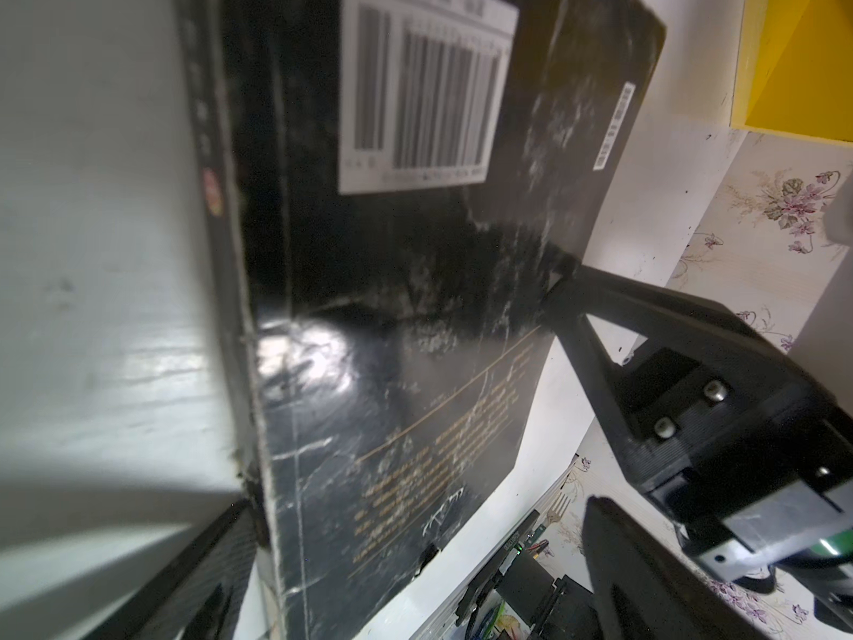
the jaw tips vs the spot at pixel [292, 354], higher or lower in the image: Lower.
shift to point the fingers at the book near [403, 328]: Left 4 mm, up 44 mm.
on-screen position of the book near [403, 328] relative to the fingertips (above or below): Above.
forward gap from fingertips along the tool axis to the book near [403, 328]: 17 mm.
